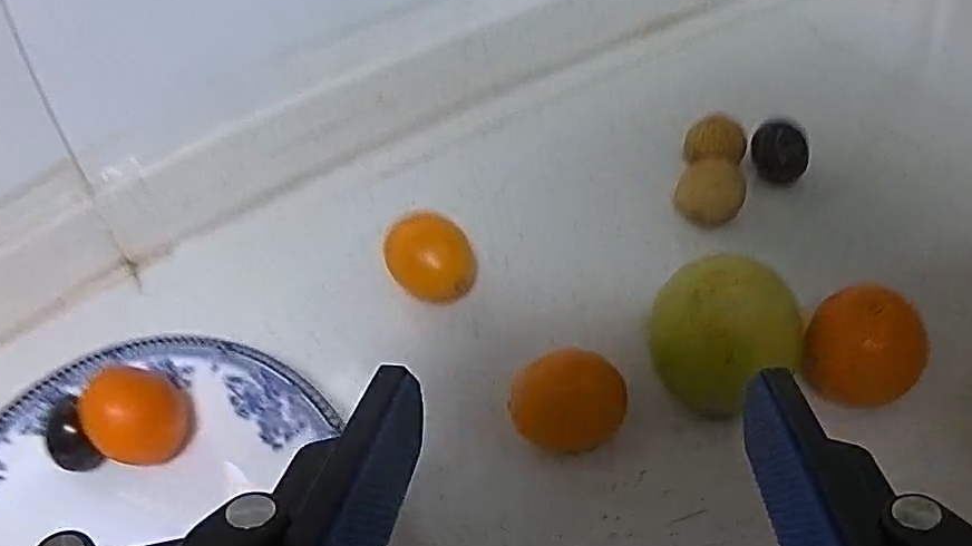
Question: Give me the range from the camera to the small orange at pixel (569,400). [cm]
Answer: approximately 19.1 centimeters

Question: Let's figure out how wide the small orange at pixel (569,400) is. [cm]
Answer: approximately 3.5 centimeters

